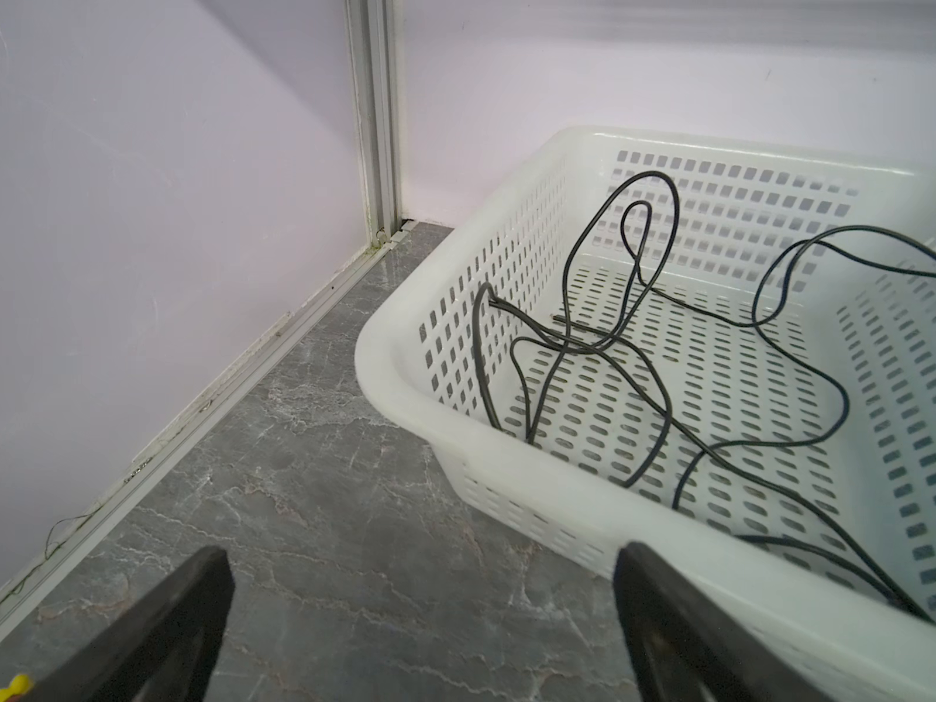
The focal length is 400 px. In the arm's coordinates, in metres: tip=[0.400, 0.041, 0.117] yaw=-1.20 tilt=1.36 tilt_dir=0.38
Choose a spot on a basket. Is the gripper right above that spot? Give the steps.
Basket: at (882, 327)
Spot straight below the gripper: (416, 696)
Error right in the image ≈ 0.293 m
Error up in the image ≈ 0.153 m
Image right, in the arm's axes = (cos(yaw), sin(yaw)) = (cos(-1.20), sin(-1.20)) = (0.362, -0.932)
Image up, in the arm's axes = (-sin(yaw), cos(yaw)) = (0.932, 0.362)
Move = error right * image right + error up * image up = 0.293 * (0.362, -0.932) + 0.153 * (0.932, 0.362) = (0.249, -0.218) m
Target = tip + move = (0.400, 0.041) + (0.249, -0.218) = (0.649, -0.177) m
Length of the move = sqrt(0.249^2 + (-0.218)^2) = 0.331 m
Lined up (within 0.02 m)? 0.331 >= 0.02, so no
